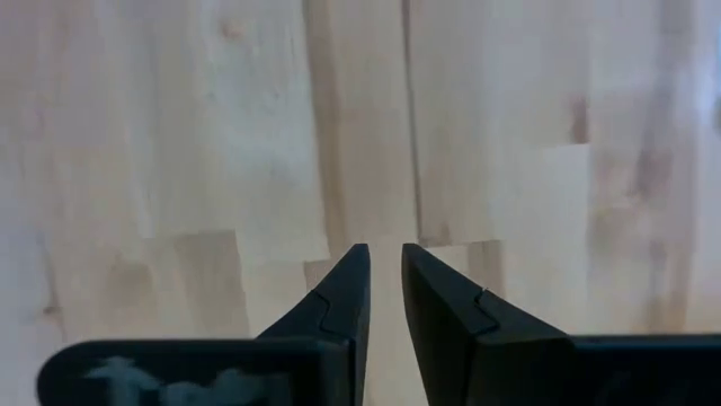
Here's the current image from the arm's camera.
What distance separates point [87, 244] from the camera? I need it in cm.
17.0 cm
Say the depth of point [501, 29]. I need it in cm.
16.6 cm
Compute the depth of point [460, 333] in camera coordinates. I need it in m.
0.063 m
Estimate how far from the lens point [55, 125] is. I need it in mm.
160 mm
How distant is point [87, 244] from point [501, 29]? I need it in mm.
216 mm
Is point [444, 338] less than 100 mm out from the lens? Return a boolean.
true
